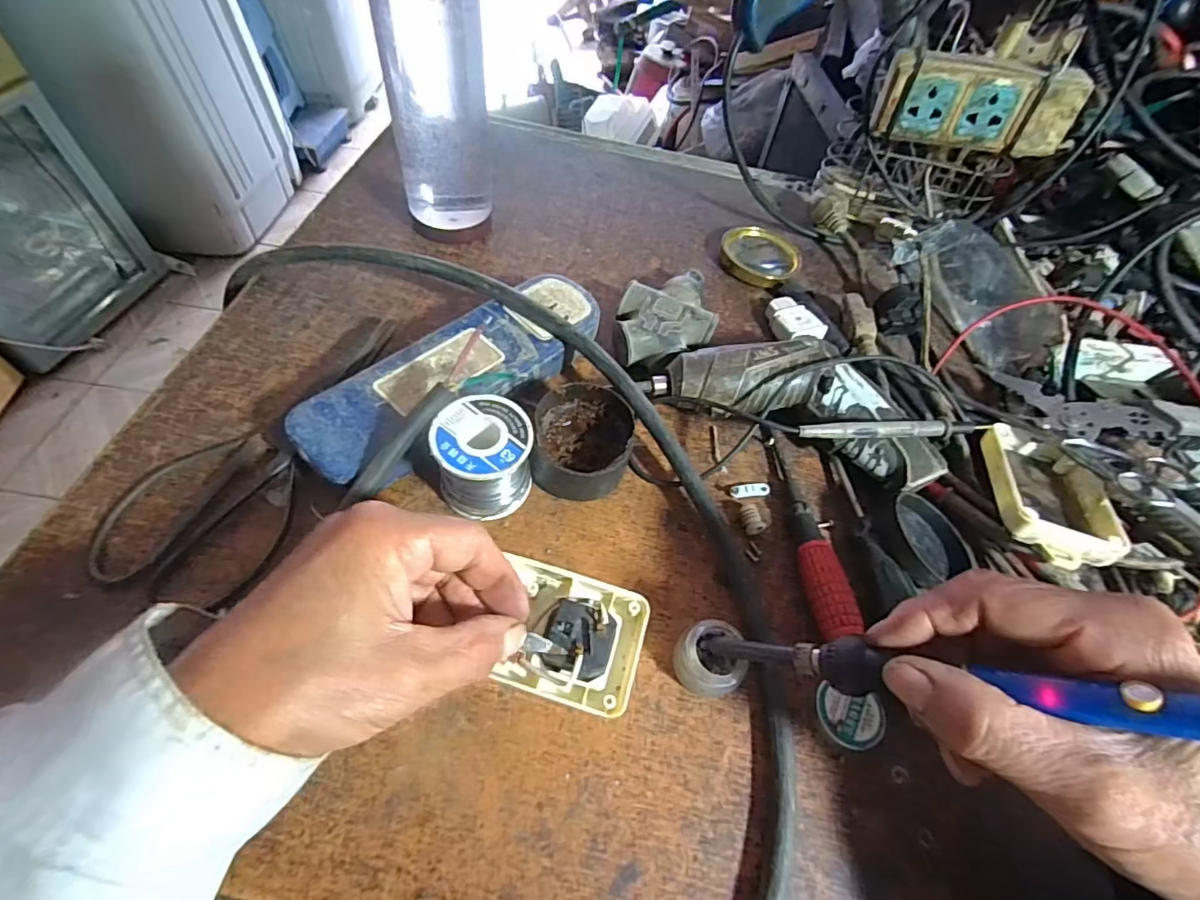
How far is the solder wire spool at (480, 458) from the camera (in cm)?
30.0
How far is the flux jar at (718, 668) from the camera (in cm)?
27.1
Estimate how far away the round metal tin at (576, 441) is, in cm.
32.3
